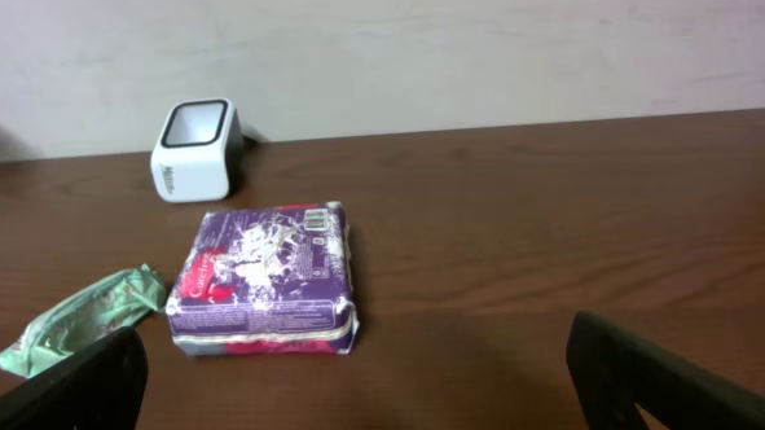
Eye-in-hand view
<question>Ignoring left-right and up-down, how far ahead of the fingers along the tool axis is the green packet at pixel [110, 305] in millimetres? Number only.</question>
<answer>197</answer>
<question>Ignoring left-right and up-down, how far ahead of the fingers along the tool axis is the white barcode scanner in millimetres? Number only.</question>
<answer>380</answer>
<question>Would lining up on the white barcode scanner mean heading right?</question>
<answer>No</answer>
<question>State whether the green packet appears left or right of the gripper.</question>
<answer>left</answer>
